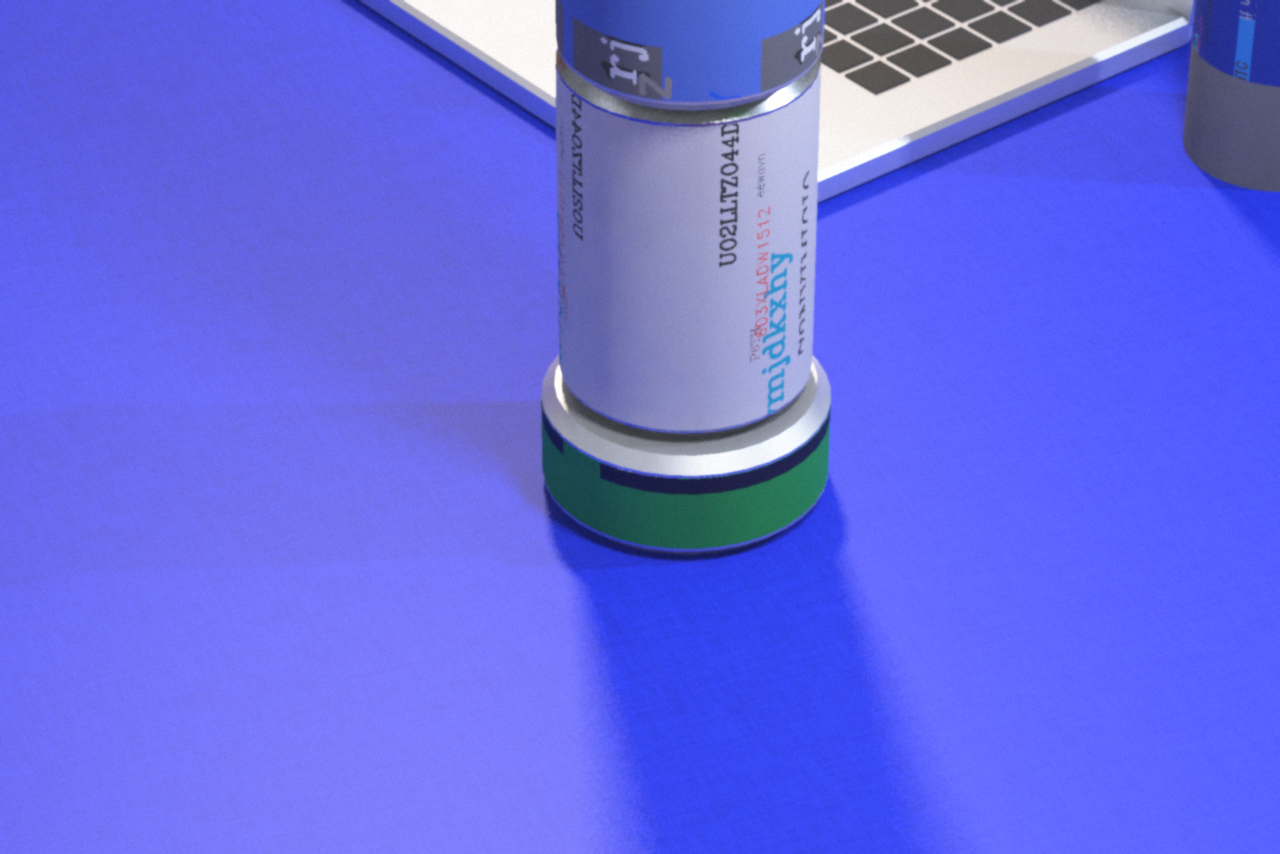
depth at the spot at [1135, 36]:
135.6 centimetres
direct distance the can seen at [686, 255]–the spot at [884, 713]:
13.7 centimetres
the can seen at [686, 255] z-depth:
107.6 centimetres
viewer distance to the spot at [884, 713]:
106.8 centimetres
